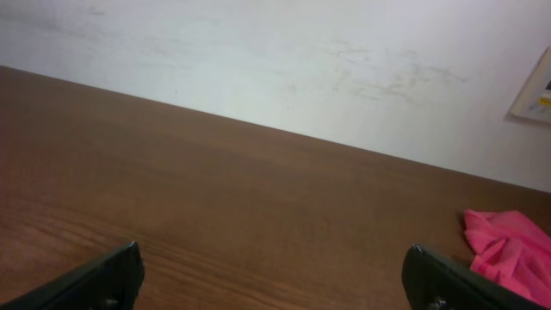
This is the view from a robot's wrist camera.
Q: What's the distance between the point at (214, 258) and the point at (455, 149), in cm? No need to be exact.
A: Roughly 54 cm in a straight line.
Q: Find the distance between the pale wall at (301, 60) and the camera. Give it in cm. No need to be exact.
A: About 57 cm from the camera.
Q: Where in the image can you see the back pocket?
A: I can't spot any back pocket.
